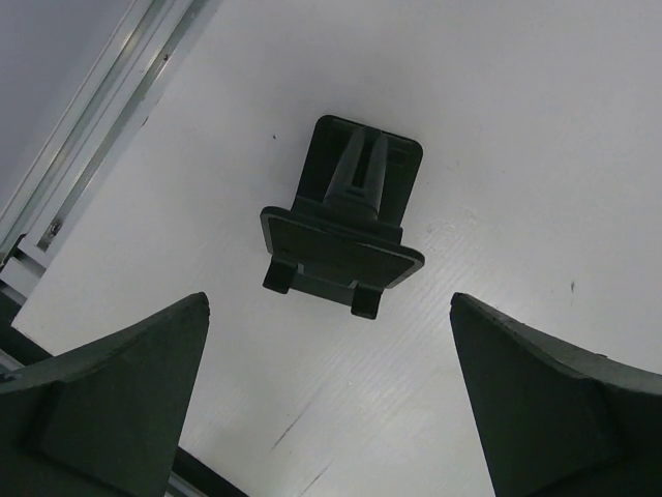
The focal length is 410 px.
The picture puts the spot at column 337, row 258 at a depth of 7 in.
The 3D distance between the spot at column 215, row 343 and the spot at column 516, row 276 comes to 8 in.
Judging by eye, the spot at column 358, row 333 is 11 in from the camera.
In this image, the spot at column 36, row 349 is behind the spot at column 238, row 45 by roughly 2 in.
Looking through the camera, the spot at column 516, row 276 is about 11 in away.
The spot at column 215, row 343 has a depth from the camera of 11 in.
